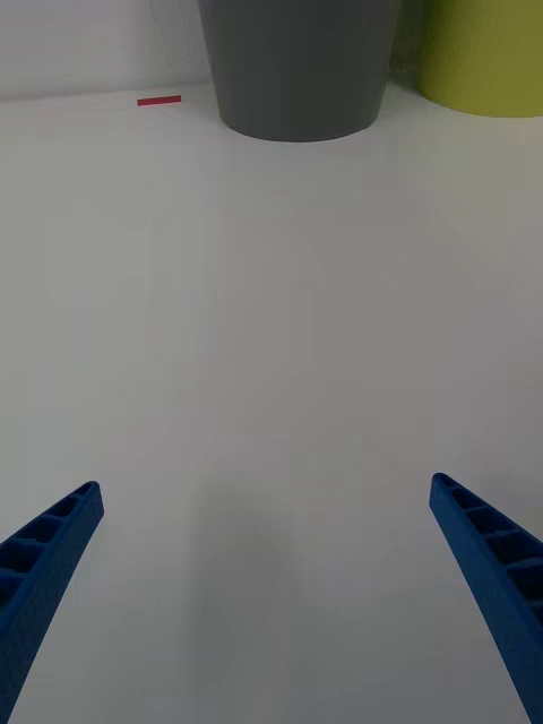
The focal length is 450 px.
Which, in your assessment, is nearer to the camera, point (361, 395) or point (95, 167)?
point (361, 395)

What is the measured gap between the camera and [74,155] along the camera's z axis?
1.250ft

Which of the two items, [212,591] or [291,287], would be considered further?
[291,287]

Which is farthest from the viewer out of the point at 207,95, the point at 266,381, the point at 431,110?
the point at 207,95

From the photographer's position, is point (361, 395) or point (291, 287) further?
point (291, 287)

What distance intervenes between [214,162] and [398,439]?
0.284 m

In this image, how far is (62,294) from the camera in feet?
0.841

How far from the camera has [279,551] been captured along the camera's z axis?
0.157 metres

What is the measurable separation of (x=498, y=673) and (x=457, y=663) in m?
0.012

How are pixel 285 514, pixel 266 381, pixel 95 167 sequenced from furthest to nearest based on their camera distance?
1. pixel 95 167
2. pixel 266 381
3. pixel 285 514

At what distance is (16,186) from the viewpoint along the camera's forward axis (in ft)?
1.141

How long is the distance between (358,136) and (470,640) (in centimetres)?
38.3

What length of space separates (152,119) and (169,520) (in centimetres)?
40.5

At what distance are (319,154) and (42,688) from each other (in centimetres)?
37.6

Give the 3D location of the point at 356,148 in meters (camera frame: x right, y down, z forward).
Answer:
(0.074, -0.182, 0.374)

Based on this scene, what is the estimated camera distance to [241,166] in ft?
1.175

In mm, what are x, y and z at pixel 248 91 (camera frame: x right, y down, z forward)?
(-18, -226, 365)

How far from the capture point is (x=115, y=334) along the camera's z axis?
0.233m

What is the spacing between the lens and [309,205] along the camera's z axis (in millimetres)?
315

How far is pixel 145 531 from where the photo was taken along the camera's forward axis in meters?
0.164

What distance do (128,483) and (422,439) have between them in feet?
0.400

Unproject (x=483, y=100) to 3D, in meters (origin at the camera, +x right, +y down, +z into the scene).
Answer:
(0.196, -0.242, 0.403)

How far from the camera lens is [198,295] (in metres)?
0.252
